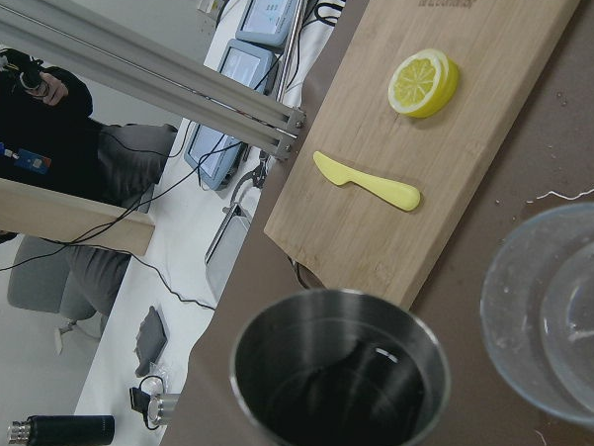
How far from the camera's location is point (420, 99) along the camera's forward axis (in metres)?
0.411

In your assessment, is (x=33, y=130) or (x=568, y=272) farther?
(x=33, y=130)

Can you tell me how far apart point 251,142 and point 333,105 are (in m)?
0.112

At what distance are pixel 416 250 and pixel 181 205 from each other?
80.9cm

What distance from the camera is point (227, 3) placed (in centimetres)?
114.9

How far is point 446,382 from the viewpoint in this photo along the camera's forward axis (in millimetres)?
166

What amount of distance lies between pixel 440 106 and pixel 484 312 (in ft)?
0.983

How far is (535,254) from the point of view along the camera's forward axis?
0.534 ft

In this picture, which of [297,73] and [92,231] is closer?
[297,73]

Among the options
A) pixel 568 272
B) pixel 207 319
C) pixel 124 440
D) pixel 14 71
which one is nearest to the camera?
pixel 568 272

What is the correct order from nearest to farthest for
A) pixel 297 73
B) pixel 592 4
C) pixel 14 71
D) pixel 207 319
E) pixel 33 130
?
pixel 592 4, pixel 297 73, pixel 207 319, pixel 14 71, pixel 33 130

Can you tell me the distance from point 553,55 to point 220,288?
60.8 cm

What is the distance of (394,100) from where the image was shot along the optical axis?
1.428 feet

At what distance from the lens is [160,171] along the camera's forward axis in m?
1.294

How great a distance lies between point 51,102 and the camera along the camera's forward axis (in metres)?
1.169

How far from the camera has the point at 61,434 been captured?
1048 mm

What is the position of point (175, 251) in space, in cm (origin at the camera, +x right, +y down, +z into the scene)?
(-28.5, 6.7, 107.6)

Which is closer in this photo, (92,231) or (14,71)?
(14,71)

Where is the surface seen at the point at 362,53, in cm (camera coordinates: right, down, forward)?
(7.4, -19.1, 52.2)

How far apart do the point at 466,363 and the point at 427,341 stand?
0.201 metres

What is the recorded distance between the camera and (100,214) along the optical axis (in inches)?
44.59

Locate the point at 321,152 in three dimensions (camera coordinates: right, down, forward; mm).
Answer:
(28, -81, 532)

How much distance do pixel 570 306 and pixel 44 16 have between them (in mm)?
471
